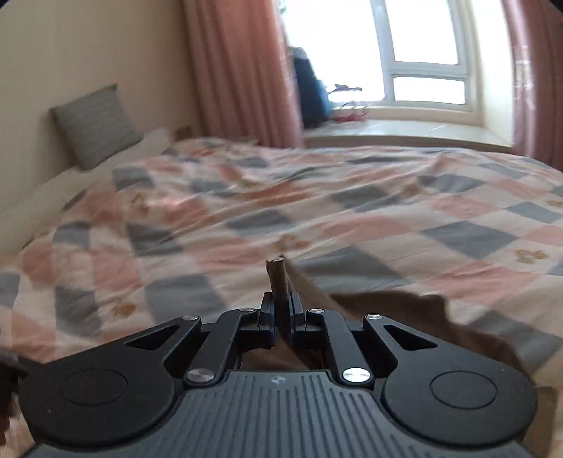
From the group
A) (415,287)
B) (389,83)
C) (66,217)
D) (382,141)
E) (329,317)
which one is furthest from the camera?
(389,83)

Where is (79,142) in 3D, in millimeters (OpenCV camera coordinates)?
(-905, -436, 876)

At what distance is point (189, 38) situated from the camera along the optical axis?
4.678 ft

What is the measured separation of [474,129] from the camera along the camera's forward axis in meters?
1.533

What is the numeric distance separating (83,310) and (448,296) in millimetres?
635

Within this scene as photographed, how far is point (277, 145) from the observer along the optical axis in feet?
5.314

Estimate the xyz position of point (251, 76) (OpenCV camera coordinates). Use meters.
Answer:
(-0.180, -1.019, 1.425)

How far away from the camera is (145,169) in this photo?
29.07 inches

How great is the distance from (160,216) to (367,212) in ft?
1.703

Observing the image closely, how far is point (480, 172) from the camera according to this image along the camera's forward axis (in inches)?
23.84

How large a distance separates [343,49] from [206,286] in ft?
7.588

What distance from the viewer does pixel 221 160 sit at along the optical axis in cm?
95.7

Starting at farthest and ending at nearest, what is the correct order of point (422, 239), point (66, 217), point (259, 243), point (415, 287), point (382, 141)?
point (382, 141), point (66, 217), point (259, 243), point (422, 239), point (415, 287)

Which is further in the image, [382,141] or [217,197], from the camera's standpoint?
[382,141]

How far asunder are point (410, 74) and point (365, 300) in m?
2.305

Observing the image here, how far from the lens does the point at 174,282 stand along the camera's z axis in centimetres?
43.7

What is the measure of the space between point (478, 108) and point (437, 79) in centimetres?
43.6

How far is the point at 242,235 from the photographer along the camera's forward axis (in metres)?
0.554

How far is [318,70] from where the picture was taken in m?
1.927

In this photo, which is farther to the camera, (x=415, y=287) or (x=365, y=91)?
(x=365, y=91)

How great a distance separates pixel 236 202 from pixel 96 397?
0.665 metres

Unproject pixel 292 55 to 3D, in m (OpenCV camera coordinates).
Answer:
(0.089, -1.300, 1.540)

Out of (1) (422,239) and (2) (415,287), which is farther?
(1) (422,239)
